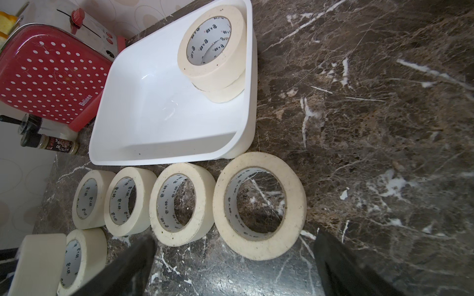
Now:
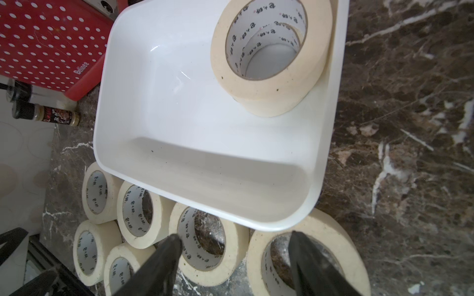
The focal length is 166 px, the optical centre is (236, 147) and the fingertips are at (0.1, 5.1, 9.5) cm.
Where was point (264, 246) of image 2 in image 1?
[225, 187]
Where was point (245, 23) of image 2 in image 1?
[200, 39]
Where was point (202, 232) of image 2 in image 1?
[180, 210]
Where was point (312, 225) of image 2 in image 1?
[257, 158]
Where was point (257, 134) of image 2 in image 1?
[219, 116]
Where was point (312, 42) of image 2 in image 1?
[234, 35]
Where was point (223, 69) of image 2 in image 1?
[185, 64]
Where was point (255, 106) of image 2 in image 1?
[208, 84]
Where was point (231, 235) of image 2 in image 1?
[200, 189]
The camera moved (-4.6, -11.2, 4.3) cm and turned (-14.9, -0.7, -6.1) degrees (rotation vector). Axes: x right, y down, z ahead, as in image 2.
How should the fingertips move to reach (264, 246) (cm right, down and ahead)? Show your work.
In image 1: (225, 187)
Lens distortion: small
With the camera's turn undone = (225, 187) rotated by (14.9, 0.7, 6.1) degrees = (226, 142)
Parallax in y = 142 - 246 = -104 px
Pixels from centre = 142 - 147 = -5 px
Depth = (focal length × move down - pixels from centre × move ahead) / parallax = (166 × (-11.2) - (-5) × 4.3) / (-104) = (-1859.2 - (-21.5)) / (-104) = -1837.7 / (-104) = 17.7 cm
Right of the camera ≈ 3.1 cm
Down from the camera ≈ 9.9 cm
From the fingertips = (right, down, depth) - fingertips = (3.1, 9.9, 17.7) - (0.1, 5.1, 9.5) = (3.0, 4.8, 8.2) cm
Would the fingertips close on that exact spot? no
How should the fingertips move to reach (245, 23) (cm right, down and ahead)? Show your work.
In image 1: (200, 39)
Lens distortion: small, but non-square pixels can throw off triangulation
Depth by eye ≈ 18.2 cm
Right of the camera ≈ 1.0 cm
Down from the camera ≈ -12.7 cm
From the fingertips = (right, down, depth) - fingertips = (1.0, -12.7, 18.2) - (0.1, 5.1, 9.5) = (0.9, -17.8, 8.7) cm
Would the fingertips close on that exact spot? no
